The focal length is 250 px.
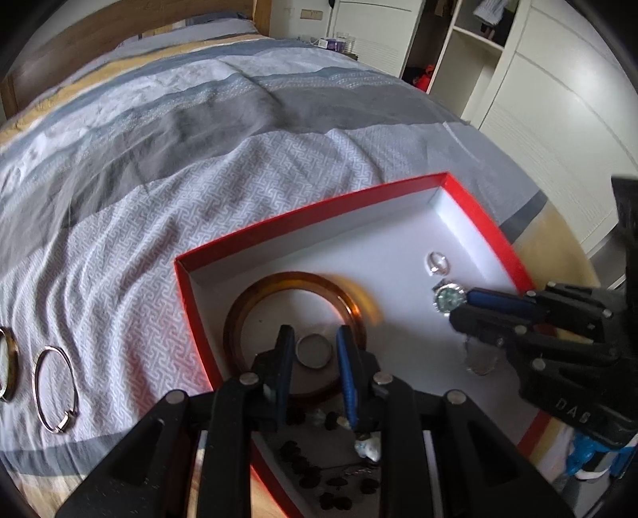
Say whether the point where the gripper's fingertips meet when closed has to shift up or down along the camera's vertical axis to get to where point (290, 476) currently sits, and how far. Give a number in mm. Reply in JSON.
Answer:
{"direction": "down", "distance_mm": 72}

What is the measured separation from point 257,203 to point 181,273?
8.2cm

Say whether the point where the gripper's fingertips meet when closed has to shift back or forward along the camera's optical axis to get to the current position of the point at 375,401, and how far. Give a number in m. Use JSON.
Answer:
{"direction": "back", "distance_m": 0.059}

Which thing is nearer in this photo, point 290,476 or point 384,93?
point 290,476

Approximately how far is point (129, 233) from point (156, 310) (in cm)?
7.2

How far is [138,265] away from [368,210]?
0.526ft

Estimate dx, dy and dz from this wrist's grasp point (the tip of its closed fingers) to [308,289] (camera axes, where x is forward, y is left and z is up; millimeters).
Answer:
(12, 4, 23)

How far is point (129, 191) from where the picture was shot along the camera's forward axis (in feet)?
0.534

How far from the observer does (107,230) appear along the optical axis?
14.2 cm

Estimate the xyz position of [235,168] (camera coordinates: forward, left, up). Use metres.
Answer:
(0.176, 0.064, 0.079)

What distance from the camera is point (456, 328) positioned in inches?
5.16

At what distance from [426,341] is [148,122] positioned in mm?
388

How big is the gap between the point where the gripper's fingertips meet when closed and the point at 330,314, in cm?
1.5

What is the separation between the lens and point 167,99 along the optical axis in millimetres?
266

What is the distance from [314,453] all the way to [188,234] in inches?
6.10

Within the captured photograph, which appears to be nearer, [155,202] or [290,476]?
[290,476]

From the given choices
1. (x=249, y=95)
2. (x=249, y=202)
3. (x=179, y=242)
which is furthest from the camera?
(x=249, y=95)

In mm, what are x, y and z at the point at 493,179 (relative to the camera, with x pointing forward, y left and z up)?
(245, -234, 117)

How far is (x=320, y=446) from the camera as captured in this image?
10.3cm

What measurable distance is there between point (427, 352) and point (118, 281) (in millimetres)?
209

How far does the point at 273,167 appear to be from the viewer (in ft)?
0.609

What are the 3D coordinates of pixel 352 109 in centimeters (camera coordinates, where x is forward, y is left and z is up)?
(27.5, -4.9, 21.2)

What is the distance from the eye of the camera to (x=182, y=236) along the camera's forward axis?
148 mm

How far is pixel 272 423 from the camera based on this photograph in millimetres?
66

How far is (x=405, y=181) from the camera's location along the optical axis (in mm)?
154

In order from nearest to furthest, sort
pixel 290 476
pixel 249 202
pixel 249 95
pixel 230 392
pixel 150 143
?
pixel 230 392, pixel 290 476, pixel 249 202, pixel 150 143, pixel 249 95

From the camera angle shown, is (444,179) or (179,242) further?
(444,179)
